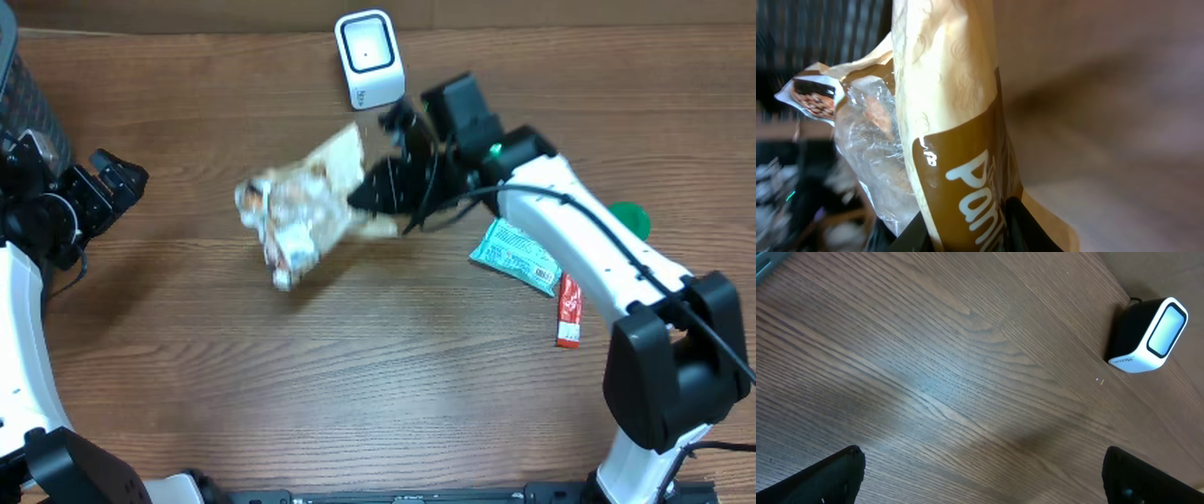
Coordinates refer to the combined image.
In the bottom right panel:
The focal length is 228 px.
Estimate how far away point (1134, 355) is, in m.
0.39
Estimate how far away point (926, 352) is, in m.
0.27
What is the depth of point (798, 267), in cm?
21.1
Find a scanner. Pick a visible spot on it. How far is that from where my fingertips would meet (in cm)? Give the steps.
Where the fingertips would meet: pixel (978, 459), depth ≈ 9.5 cm
Scanner: pixel (1148, 336), depth ≈ 37.5 cm
Forward = object depth - fingertip depth = 37.5 - 9.5 = 28.0 cm
Right of the fingertips ≈ 28.0 cm
Down from the fingertips ≈ -10.4 cm
Distance = √(forward² + right² + down²) = √(28.0² + 28.0² + (-10.4)²) = 40.9 cm
